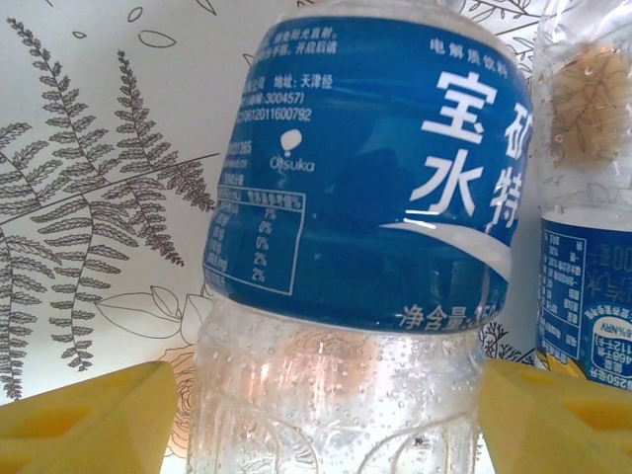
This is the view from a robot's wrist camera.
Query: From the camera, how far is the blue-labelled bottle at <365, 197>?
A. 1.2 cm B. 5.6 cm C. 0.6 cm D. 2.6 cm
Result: B
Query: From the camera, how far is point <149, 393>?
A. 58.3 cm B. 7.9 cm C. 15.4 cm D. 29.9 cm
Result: B
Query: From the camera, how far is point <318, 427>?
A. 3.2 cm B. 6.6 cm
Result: B
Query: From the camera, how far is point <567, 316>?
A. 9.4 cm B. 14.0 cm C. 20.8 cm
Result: A
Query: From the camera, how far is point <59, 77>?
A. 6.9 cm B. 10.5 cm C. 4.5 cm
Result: B
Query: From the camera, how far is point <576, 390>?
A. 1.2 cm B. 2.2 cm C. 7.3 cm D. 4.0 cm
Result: C
